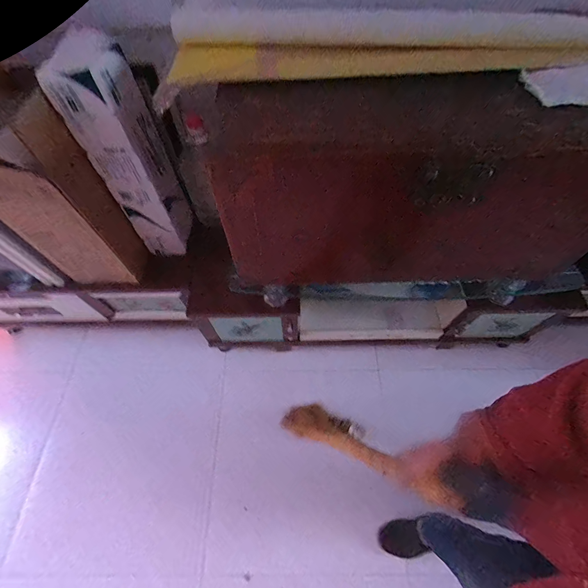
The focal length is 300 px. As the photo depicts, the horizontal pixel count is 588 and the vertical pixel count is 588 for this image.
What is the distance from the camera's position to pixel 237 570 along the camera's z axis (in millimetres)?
871

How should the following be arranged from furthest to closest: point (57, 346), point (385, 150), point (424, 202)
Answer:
point (57, 346) → point (424, 202) → point (385, 150)

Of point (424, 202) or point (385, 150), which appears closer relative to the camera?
point (385, 150)

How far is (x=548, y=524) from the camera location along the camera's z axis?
0.352 meters

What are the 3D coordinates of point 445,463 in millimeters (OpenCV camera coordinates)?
(217, 242, 432)

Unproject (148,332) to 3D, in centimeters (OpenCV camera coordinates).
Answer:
(-58.2, 15.5, 121.1)

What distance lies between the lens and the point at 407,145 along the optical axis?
599 mm

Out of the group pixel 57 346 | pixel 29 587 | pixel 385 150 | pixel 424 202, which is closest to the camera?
pixel 385 150

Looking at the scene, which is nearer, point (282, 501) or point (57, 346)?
point (282, 501)

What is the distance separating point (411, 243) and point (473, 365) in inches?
22.89

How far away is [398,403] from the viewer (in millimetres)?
1216

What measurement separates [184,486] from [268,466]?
28.2cm

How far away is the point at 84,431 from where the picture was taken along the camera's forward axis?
3.533 ft

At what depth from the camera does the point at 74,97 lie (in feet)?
1.919

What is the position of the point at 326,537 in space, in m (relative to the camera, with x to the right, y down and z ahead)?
(0.101, 0.756, 0.940)

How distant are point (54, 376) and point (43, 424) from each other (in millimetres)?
175

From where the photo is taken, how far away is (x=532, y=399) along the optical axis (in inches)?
14.28

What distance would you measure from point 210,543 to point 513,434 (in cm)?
94.9

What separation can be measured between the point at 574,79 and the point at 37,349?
5.886ft

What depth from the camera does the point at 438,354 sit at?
1.158 meters

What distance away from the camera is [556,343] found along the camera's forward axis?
1272mm

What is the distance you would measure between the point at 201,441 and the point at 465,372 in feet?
3.281

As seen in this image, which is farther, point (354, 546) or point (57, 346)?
point (57, 346)
